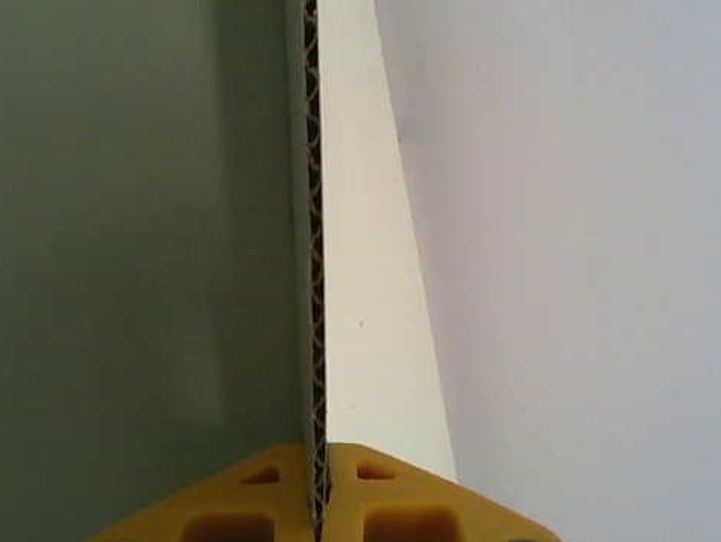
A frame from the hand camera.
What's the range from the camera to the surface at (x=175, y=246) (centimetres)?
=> 8.7 cm
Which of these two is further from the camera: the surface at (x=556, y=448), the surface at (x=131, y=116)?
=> the surface at (x=556, y=448)
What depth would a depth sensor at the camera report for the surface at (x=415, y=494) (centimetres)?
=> 7.6 cm
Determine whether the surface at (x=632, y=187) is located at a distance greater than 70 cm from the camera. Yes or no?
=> no
